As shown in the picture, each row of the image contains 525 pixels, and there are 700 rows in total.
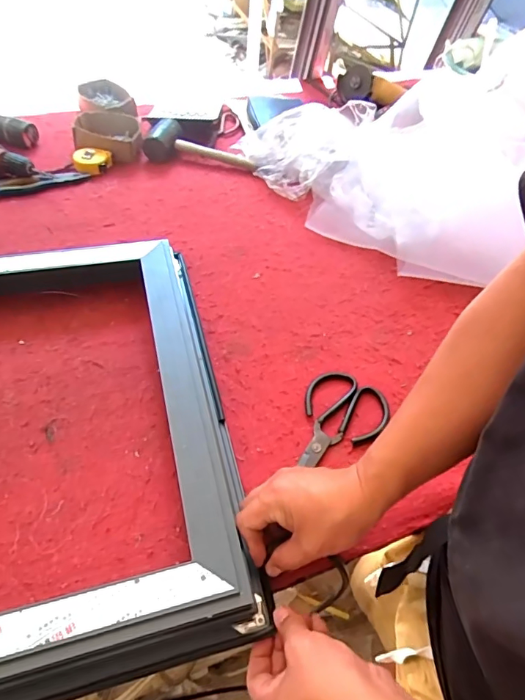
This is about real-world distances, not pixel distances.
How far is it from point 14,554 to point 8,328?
334 mm

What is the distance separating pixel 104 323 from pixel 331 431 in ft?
1.221

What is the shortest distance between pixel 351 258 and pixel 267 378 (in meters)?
0.318

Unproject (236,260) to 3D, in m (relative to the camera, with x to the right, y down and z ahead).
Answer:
(-0.046, -0.159, 0.804)

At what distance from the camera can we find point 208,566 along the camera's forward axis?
42.6 cm

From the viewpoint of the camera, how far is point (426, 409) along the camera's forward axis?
407mm

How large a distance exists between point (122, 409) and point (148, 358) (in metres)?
0.089

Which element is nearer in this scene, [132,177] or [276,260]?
[276,260]

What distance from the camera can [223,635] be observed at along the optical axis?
44.3cm

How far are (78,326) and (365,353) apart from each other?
0.433 metres

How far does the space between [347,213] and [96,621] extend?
29.56 inches

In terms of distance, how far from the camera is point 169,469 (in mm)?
549

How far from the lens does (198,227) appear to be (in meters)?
0.859

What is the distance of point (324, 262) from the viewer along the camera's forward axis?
0.816 metres

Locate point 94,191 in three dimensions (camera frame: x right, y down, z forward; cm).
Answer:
(-33.6, -31.9, 91.4)

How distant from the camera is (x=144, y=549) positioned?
49.2 centimetres

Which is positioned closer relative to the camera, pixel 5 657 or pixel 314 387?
pixel 5 657

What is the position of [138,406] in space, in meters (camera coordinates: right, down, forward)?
(-0.165, 0.074, 0.602)

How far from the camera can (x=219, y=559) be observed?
43.0 centimetres

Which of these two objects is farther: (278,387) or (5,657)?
(278,387)

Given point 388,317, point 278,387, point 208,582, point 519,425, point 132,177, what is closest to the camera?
point 519,425

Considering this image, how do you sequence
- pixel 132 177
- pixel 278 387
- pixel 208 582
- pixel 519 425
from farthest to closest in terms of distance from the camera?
pixel 132 177 > pixel 278 387 > pixel 208 582 > pixel 519 425

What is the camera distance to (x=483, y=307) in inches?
15.08
